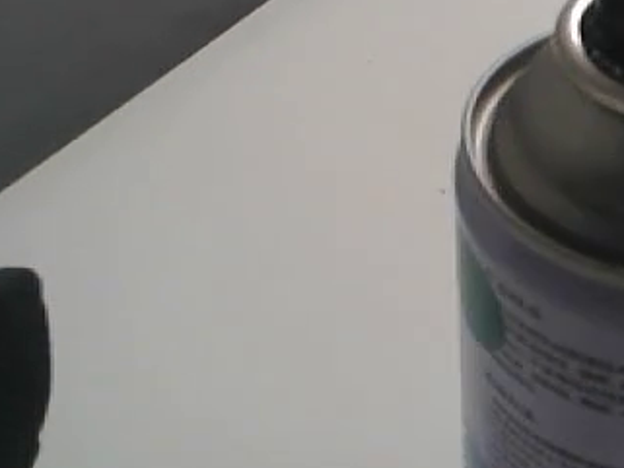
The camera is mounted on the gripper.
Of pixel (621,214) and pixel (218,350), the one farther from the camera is pixel (218,350).
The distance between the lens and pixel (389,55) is 382mm.
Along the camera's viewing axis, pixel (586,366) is 133mm out.
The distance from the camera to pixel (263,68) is 384mm.
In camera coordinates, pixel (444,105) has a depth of 356mm.
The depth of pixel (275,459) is 264mm.
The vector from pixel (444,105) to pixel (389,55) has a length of 40mm.
